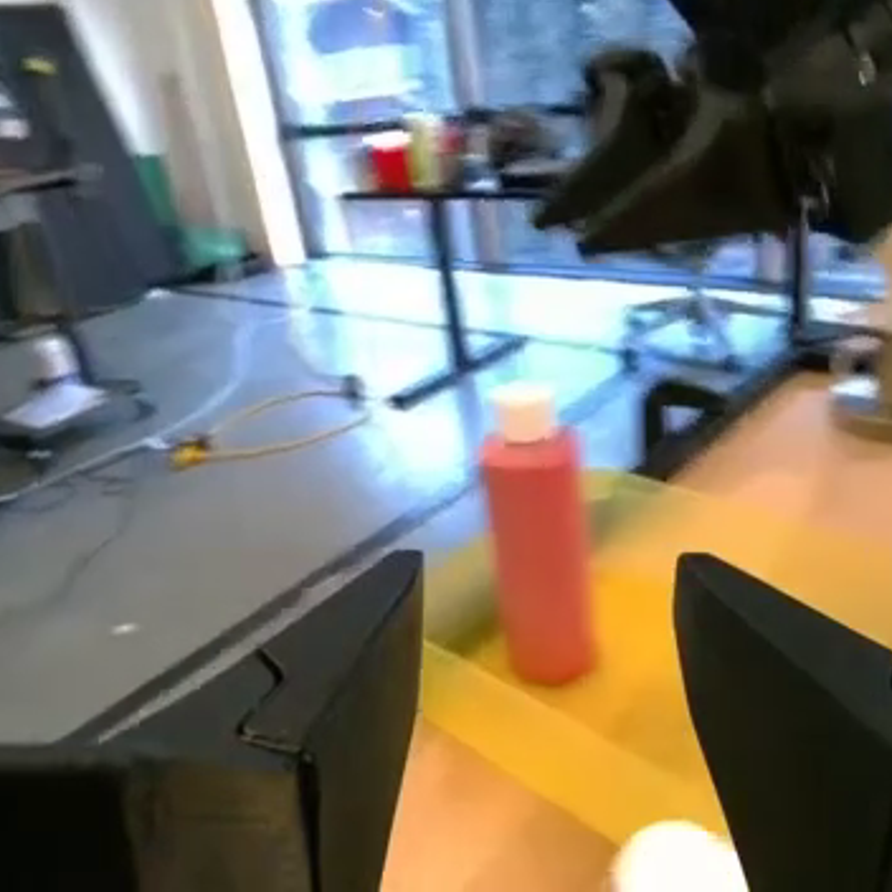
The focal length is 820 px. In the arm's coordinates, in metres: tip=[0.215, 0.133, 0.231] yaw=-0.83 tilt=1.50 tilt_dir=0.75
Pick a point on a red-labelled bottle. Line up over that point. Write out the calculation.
Red-labelled bottle: at (528, 457)
Going straight down, the gripper lands: below the image
Gap right in the image ≈ 0.005 m
Gap up in the image ≈ 0.258 m
Image right, in the arm's axes = (cos(yaw), sin(yaw)) = (cos(-0.83), sin(-0.83)) = (0.675, -0.738)
Image up, in the arm's axes = (-sin(yaw), cos(yaw)) = (0.738, 0.675)
Move = gap right × image right + gap up × image up = 0.005 × (0.675, -0.738) + 0.258 × (0.738, 0.675) = (0.194, 0.170) m
Target = tip + move = (0.215, 0.133) + (0.194, 0.170) = (0.409, 0.303) m
Length of the move = √(0.194² + 0.170²) = 0.258 m
Already lined up (within 0.02 m)? 0.258 ≥ 0.02, so no
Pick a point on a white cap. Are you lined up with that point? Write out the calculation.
White cap: at (523, 399)
Going straight down, the gripper lands: below the image
Gap right in the image ≈ 0.006 m
Gap up in the image ≈ 0.271 m
Image right, in the arm's axes = (cos(yaw), sin(yaw)) = (cos(-0.83), sin(-0.83)) = (0.675, -0.738)
Image up, in the arm's axes = (-sin(yaw), cos(yaw)) = (0.738, 0.675)
Move = gap right × image right + gap up × image up = 0.006 × (0.675, -0.738) + 0.271 × (0.738, 0.675) = (0.204, 0.178) m
Target = tip + move = (0.215, 0.133) + (0.204, 0.178) = (0.419, 0.311) m
Length of the move = √(0.204² + 0.178²) = 0.271 m
Lined up (within 0.02 m)? 0.271 ≥ 0.02, so no
